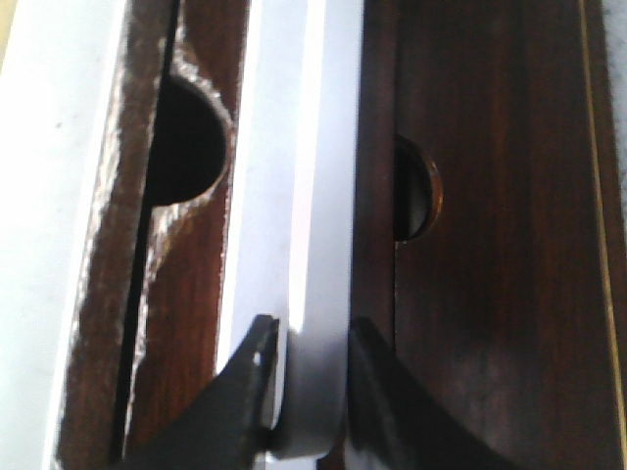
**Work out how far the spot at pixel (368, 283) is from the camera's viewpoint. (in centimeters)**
Around 15.3 cm.

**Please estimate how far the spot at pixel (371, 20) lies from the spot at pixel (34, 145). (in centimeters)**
Around 11.5 cm.

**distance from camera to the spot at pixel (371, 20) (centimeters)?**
Around 17.1 cm.

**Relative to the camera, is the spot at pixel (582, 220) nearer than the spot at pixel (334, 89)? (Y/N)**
N.

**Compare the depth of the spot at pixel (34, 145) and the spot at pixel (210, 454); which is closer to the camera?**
The spot at pixel (210, 454).

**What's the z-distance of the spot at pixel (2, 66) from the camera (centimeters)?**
Around 13.2 cm.

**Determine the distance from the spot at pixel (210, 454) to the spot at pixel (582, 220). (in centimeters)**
Around 19.0 cm.

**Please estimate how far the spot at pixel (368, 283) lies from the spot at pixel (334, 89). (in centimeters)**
Around 6.5 cm.

